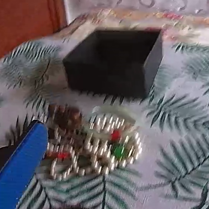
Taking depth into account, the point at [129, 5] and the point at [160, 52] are 201.2cm apart.
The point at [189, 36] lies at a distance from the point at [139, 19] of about 41.3cm.
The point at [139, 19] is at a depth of 143.4cm.
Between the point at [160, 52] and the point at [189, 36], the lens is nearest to the point at [160, 52].
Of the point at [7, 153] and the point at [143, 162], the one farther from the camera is the point at [143, 162].
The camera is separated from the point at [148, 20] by 141.1cm.
